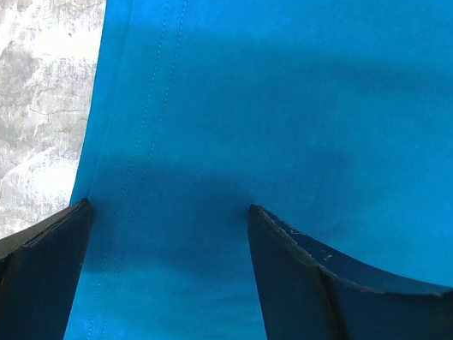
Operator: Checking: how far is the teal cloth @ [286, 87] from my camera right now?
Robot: 13.7 cm
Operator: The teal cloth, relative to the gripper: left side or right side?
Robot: right
